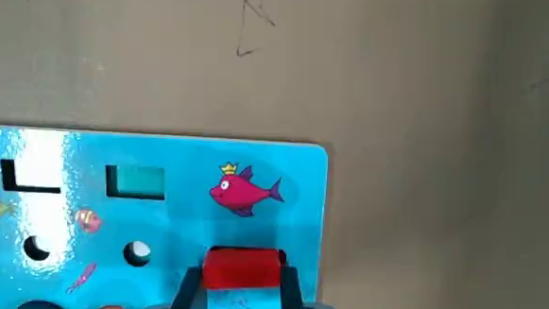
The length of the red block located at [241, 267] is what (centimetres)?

3 centimetres.

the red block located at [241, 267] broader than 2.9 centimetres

No.

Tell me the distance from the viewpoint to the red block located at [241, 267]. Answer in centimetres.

15 centimetres.

